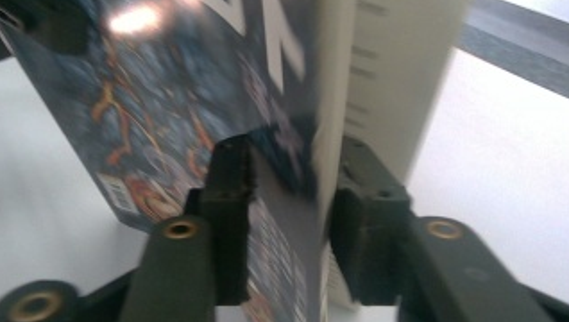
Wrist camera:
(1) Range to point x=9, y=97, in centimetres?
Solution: approx. 39.2 centimetres
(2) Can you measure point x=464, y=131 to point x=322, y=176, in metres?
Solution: approx. 0.312 metres
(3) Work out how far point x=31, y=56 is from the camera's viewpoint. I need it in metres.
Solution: approx. 0.183 metres
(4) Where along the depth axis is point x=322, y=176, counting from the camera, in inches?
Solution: approx. 3.1 inches
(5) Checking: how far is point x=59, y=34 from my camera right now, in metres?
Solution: approx. 0.131 metres
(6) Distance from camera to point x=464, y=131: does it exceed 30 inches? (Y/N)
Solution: N
